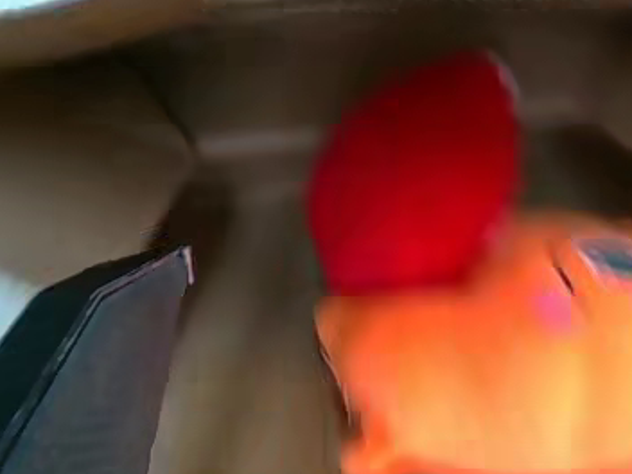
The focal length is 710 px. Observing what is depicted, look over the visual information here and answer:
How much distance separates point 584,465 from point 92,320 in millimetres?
115

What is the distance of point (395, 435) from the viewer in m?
0.159

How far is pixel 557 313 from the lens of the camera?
0.167m

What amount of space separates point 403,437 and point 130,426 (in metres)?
0.089

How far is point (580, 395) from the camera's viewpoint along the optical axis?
154 mm

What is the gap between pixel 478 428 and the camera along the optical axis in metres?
0.157

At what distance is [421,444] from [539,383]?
0.030 metres

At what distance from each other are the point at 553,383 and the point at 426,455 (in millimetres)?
33

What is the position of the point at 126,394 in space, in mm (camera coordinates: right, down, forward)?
(-21, 17, 81)

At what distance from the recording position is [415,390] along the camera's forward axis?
0.164 meters

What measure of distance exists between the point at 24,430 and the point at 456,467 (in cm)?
11.2

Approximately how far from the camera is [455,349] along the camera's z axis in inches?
6.64

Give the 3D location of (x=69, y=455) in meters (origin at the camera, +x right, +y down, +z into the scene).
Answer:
(-0.023, 0.020, 0.068)

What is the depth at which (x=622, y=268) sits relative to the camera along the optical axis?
0.168 m

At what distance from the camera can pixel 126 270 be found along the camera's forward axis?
92 millimetres

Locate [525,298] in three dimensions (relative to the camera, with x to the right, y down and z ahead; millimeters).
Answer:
(52, 15, 172)

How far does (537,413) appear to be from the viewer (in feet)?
0.507

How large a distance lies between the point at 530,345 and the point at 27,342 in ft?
0.401
